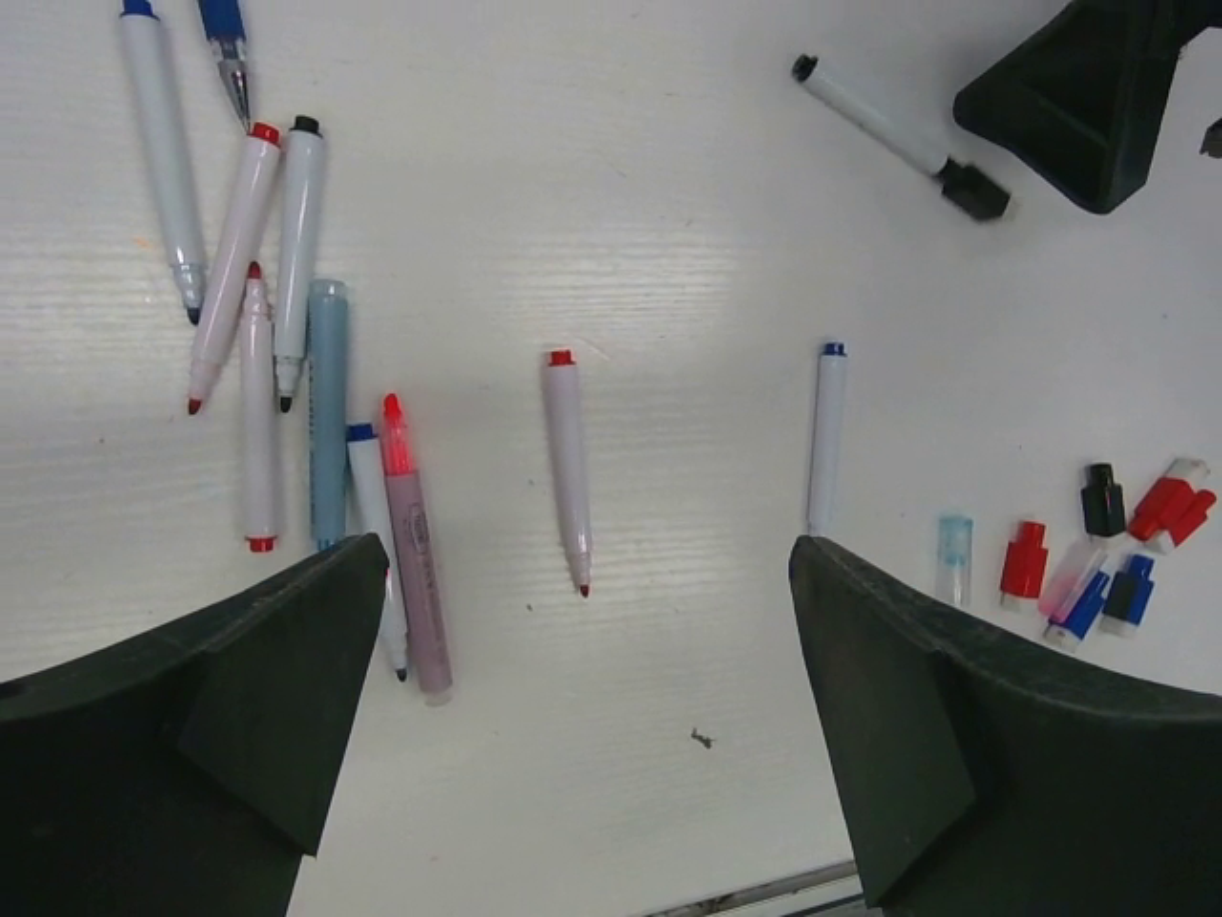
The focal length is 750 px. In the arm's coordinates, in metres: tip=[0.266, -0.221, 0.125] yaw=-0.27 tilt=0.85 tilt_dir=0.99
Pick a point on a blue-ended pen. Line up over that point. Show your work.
Blue-ended pen: pixel (329, 295)
Spot straight below the gripper: (491, 489)
Offset right in the picture ≈ -0.050 m
Offset up in the picture ≈ 0.063 m
Picture right, in the arm's axes = (cos(yaw), sin(yaw)) = (cos(-0.27), sin(-0.27)) = (0.964, -0.267)
Picture up, in the arm's axes = (-sin(yaw), cos(yaw)) = (0.267, 0.964)
Move = offset right * picture right + offset up * picture up = -0.050 * (0.964, -0.267) + 0.063 * (0.267, 0.964) = (-0.031, 0.074) m
Goal = tip + move = (0.266, -0.221) + (-0.031, 0.074) = (0.235, -0.147) m
Distance to move = sqrt((-0.031)^2 + 0.074^2) = 0.080 m
Lined up before moving (within 0.02 m)? 0.080 >= 0.02, so no
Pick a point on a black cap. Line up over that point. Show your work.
Black cap: pixel (969, 190)
Spot straight below the gripper: (491, 489)
Offset right in the picture ≈ 0.189 m
Offset up in the picture ≈ 0.112 m
Picture right, in the arm's axes = (cos(yaw), sin(yaw)) = (cos(-0.27), sin(-0.27)) = (0.964, -0.267)
Picture up, in the arm's axes = (-sin(yaw), cos(yaw)) = (0.267, 0.964)
Move = offset right * picture right + offset up * picture up = 0.189 * (0.964, -0.267) + 0.112 * (0.267, 0.964) = (0.212, 0.058) m
Goal = tip + move = (0.266, -0.221) + (0.212, 0.058) = (0.478, -0.163) m
Distance to move = sqrt(0.212^2 + 0.058^2) = 0.220 m
Lined up before moving (within 0.02 m)? 0.220 >= 0.02, so no
